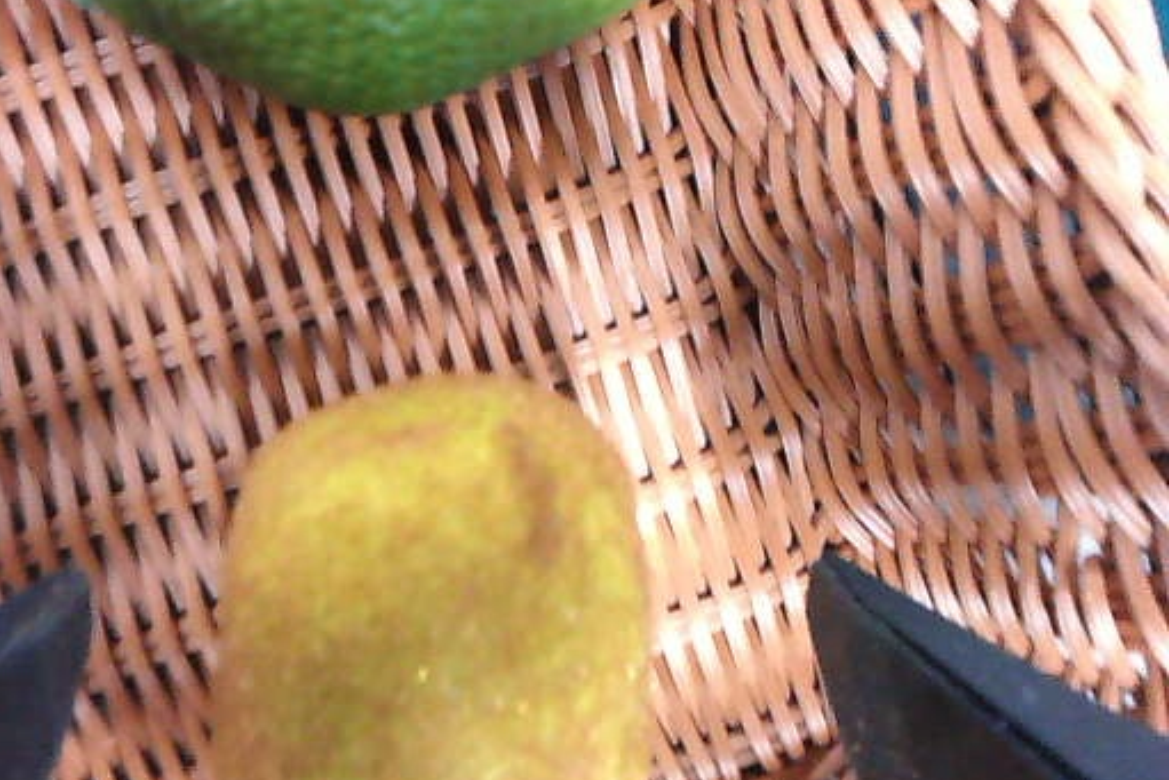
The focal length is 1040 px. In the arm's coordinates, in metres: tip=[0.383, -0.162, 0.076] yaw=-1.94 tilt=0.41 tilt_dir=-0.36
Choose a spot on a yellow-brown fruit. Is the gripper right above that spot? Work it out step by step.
Yellow-brown fruit: pixel (431, 634)
Spot straight below the gripper: (462, 589)
Error right in the image ≈ -0.003 m
Error up in the image ≈ -0.002 m
Image right, in the arm's axes = (cos(yaw), sin(yaw)) = (cos(-1.94), sin(-1.94)) = (-0.361, -0.933)
Image up, in the arm's axes = (-sin(yaw), cos(yaw)) = (0.933, -0.361)
Move = error right × image right + error up × image up = -0.003 × (-0.361, -0.933) + (-0.002) × (0.933, -0.361) = (-0.001, 0.004) m
Target = tip + move = (0.383, -0.162) + (-0.001, 0.004) = (0.382, -0.158) m
Distance to move = √((-0.001)² + 0.004²) = 0.004 m
Lined up (within 0.02 m)? 0.004 < 0.02, so yes
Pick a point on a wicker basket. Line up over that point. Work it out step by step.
Wicker basket: pixel (987, 245)
Spot straight below the gripper: (462, 589)
Error right in the image ≈ 0.063 m
Error up in the image ≈ 0.040 m
Image right, in the arm's axes = (cos(yaw), sin(yaw)) = (cos(-1.94), sin(-1.94)) = (-0.361, -0.933)
Image up, in the arm's axes = (-sin(yaw), cos(yaw)) = (0.933, -0.361)
Move = error right × image right + error up × image up = 0.063 × (-0.361, -0.933) + 0.040 × (0.933, -0.361) = (0.015, -0.073) m
Target = tip + move = (0.383, -0.162) + (0.015, -0.073) = (0.398, -0.235) m
Distance to move = √(0.015² + (-0.073)²) = 0.075 m
Lined up to begin with (within 0.02 m)? 0.075 ≥ 0.02, so no
